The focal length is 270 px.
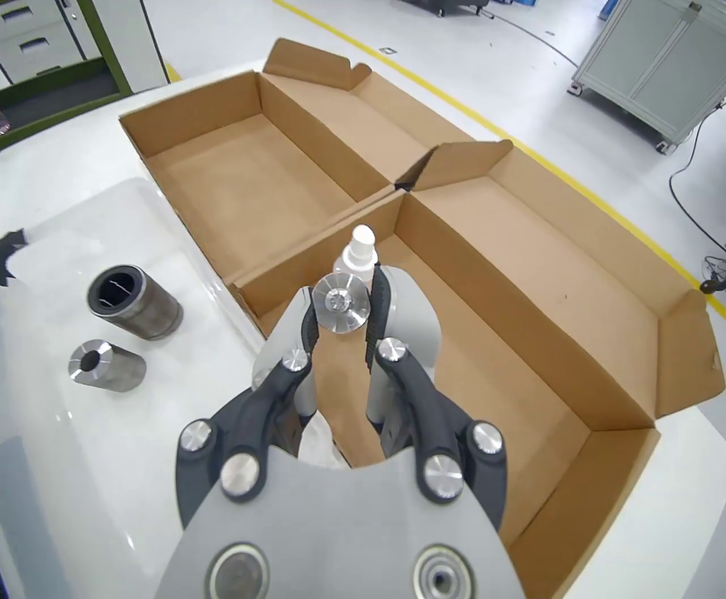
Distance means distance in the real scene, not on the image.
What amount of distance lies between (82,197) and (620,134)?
2.709 meters

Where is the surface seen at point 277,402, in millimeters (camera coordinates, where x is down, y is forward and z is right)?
(32, 76, -22)

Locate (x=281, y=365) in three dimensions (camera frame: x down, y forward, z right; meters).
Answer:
(0.024, 0.085, -0.024)

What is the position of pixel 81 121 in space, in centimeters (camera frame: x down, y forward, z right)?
(-29.1, 43.0, -47.7)

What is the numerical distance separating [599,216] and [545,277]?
0.172 m

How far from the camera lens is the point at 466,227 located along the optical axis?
11.47 inches

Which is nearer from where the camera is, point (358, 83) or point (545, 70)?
point (358, 83)

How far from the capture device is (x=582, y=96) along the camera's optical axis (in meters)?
1.880

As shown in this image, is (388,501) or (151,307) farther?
(151,307)

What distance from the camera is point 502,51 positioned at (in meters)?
2.120

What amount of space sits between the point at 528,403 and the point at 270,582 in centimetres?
30.5

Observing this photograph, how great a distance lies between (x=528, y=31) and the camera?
2.455 metres

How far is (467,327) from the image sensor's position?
0.996ft

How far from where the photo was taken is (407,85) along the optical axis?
1.699 m

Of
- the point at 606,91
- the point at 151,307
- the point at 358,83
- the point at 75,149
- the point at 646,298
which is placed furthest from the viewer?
the point at 606,91

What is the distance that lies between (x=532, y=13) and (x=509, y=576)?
471.2 cm

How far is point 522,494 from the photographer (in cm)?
23.2

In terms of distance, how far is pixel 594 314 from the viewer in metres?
0.272

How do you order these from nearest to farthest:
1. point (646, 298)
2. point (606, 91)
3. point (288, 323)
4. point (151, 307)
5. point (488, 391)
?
point (288, 323)
point (151, 307)
point (488, 391)
point (646, 298)
point (606, 91)

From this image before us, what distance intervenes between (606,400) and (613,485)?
0.239ft

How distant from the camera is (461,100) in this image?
1670mm

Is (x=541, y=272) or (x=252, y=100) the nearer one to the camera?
(x=541, y=272)

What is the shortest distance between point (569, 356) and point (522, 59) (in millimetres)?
2939
